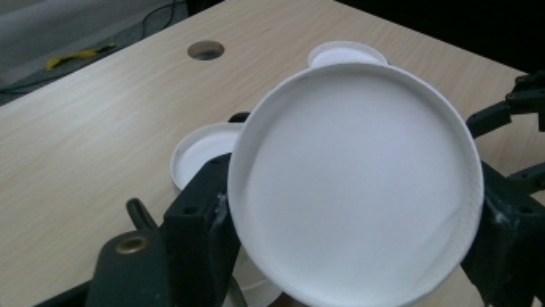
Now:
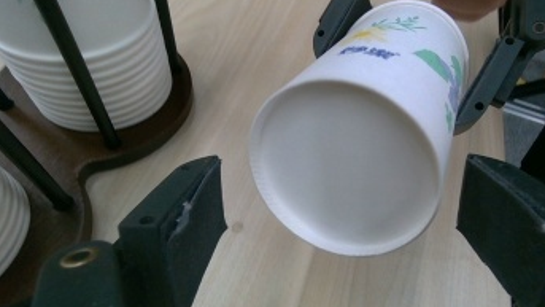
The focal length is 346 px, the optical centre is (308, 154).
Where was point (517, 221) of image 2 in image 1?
on the gripper
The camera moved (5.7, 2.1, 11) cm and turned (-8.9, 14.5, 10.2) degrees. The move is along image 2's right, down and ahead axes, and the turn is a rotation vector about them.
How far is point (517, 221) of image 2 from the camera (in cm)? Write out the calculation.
Match in image 1: it moves with the camera, so can't triangulate
Estimated depth: about 7.1 cm
